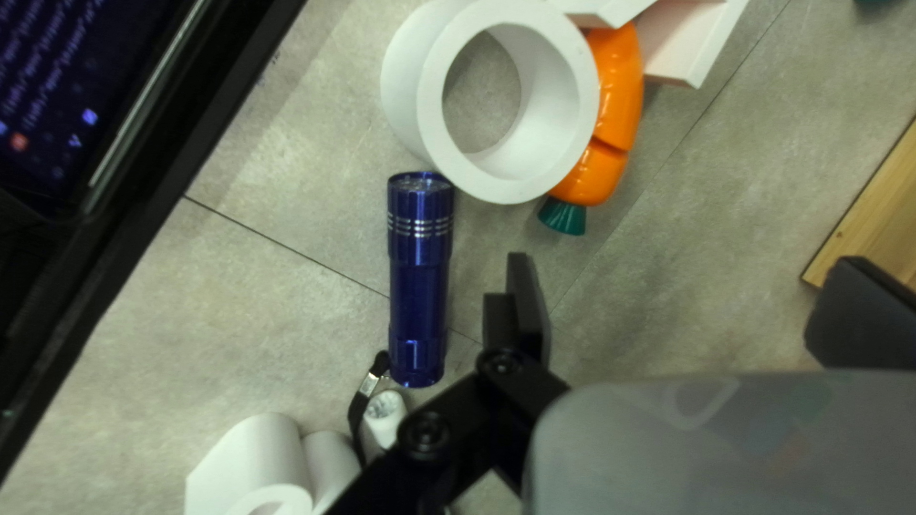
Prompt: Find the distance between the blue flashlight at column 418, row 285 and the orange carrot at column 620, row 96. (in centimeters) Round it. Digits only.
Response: 10

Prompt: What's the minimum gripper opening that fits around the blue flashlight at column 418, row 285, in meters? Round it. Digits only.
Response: 0.02

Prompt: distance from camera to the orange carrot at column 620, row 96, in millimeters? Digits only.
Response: 186

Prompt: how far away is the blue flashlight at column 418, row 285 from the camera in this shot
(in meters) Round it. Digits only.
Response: 0.19

